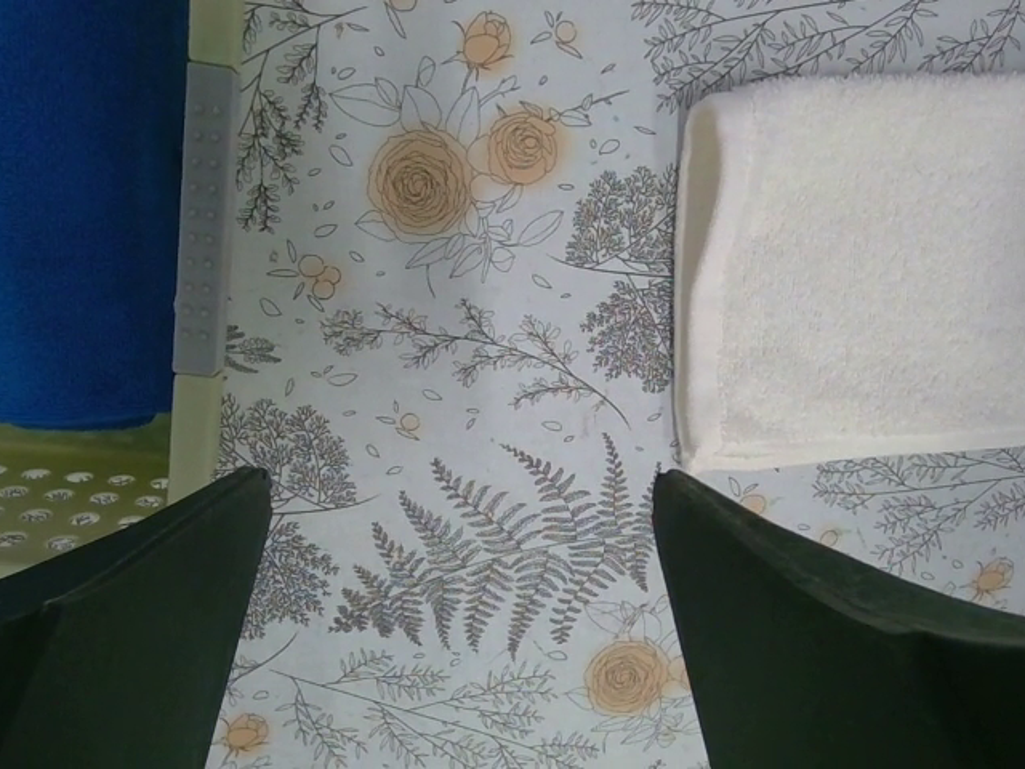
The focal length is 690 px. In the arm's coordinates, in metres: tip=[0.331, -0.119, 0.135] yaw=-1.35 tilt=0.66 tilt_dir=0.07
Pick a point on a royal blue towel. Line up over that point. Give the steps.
Royal blue towel: at (47, 193)
Where the gripper would land: (429, 367)
Gap right in the image ≈ -0.109 m
Gap up in the image ≈ 0.062 m
Image right, in the arm's axes = (cos(yaw), sin(yaw)) = (cos(-1.35), sin(-1.35)) = (0.219, -0.976)
Image up, in the arm's axes = (-sin(yaw), cos(yaw)) = (0.976, 0.219)
Move = gap right × image right + gap up × image up = -0.109 × (0.219, -0.976) + 0.062 × (0.976, 0.219) = (0.037, 0.120) m
New position = tip + move = (0.331, -0.119) + (0.037, 0.120) = (0.368, 0.001) m
Length of the move = √(0.037² + 0.120²) = 0.126 m
Lined up to begin with (within 0.02 m)? 0.126 ≥ 0.02, so no
